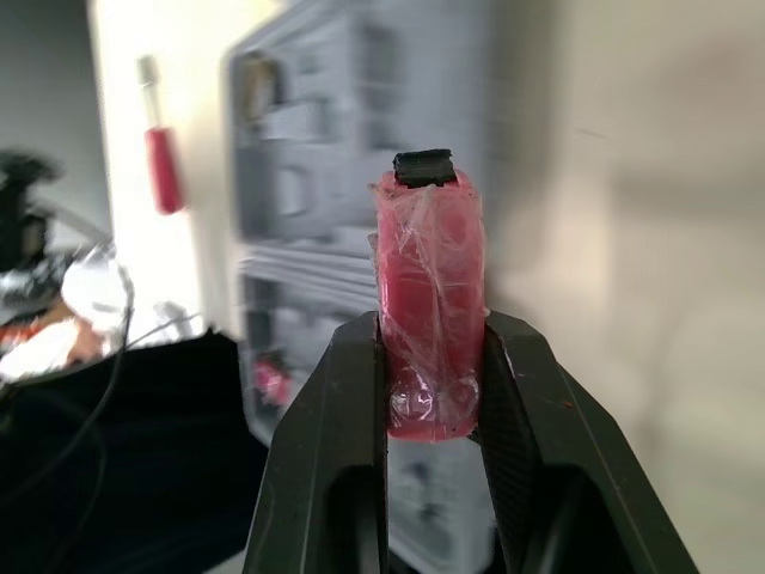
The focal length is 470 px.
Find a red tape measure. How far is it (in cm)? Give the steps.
Pixel: (428, 312)
Endpoints: (427, 151), (432, 440)
Size in the image = √((432 − 427)² + (440 − 151)²) = 289 px
Real size ≈ 5.1 cm
Distance from the camera = focal length × real size ÷ size in the image = 470 × 5.1 ÷ 289 = 8.3 cm
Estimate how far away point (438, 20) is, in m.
0.169
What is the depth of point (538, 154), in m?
0.152
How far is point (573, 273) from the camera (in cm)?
14.9
